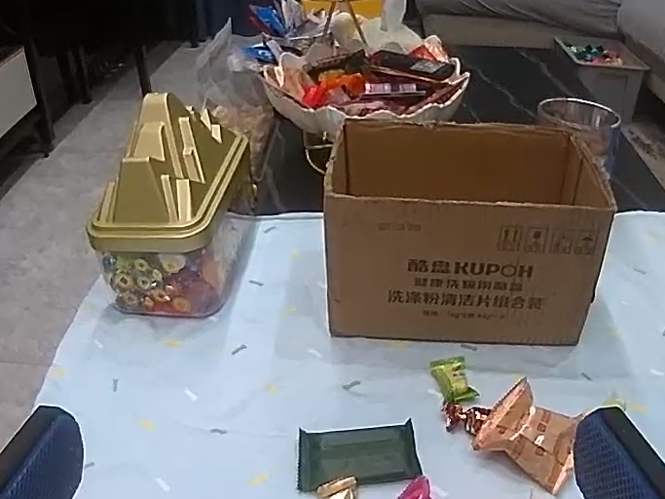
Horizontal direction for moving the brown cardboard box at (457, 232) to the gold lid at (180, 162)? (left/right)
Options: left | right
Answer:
left
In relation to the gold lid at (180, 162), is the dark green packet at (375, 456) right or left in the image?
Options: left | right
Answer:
right
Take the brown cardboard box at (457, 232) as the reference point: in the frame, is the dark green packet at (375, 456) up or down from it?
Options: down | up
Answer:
down
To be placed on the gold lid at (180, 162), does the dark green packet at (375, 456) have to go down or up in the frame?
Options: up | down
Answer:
up
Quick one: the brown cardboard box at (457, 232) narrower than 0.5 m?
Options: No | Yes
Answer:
Yes
